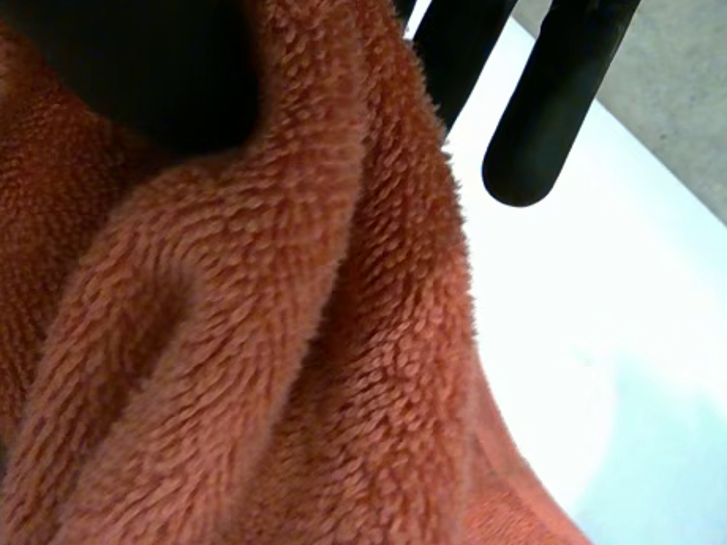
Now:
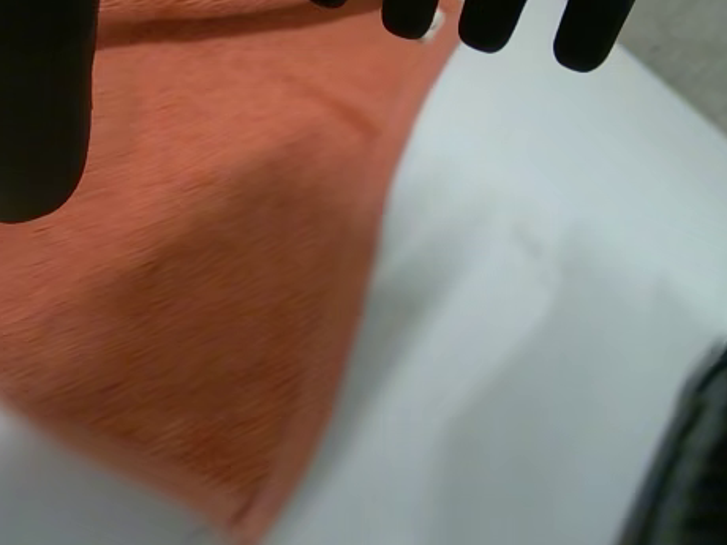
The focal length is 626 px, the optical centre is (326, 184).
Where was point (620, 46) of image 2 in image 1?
[629, 133]
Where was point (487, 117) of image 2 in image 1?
[531, 215]
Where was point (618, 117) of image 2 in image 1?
[639, 211]
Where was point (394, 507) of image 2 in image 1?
out of view
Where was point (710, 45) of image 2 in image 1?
[716, 139]
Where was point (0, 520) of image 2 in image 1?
out of view
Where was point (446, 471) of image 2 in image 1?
out of view
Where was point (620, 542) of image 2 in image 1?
out of view
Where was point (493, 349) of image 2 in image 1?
[569, 481]
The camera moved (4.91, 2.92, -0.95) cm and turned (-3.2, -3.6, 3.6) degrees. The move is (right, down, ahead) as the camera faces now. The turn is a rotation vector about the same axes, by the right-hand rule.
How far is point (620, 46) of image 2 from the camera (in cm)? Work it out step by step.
Same point in image 1: (629, 133)
Lens distortion: small
Corrected for the turn = (629, 133) rotated by (3.2, 3.6, -3.6) degrees = (676, 74)
Disparity in x = 676 - 620 = 56 px
Pixels from centre = 676 - 326 = 350 px
Depth = (focal length · move right - pixels from centre · move ahead) / disparity = (626 · 4.91 - 350 · (-0.95)) / 56 = (3073.66 - (-332.5)) / 56 = 3406.16 / 56 = 60.8 cm
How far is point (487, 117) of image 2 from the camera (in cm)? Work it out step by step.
Same point in image 1: (531, 215)
Lens distortion: small
Corrected for the turn = (531, 215) rotated by (3.2, 3.6, -3.6) degrees = (576, 166)
Disparity in x = 576 - 487 = 89 px
Pixels from centre = 576 - 326 = 250 px
Depth = (focal length · move right - pixels from centre · move ahead) / disparity = (626 · 4.91 - 250 · (-0.95)) / 89 = (3073.66 - (-237.5)) / 89 = 3311.16 / 89 = 37.2 cm
